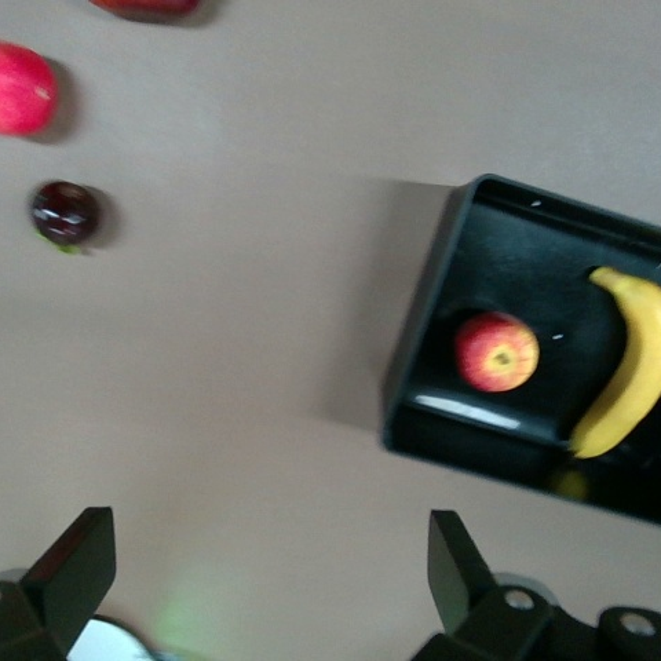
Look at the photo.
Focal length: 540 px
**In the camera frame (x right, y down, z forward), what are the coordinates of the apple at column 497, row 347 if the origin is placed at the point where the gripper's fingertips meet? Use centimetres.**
(18.0, -5.2, 30.2)

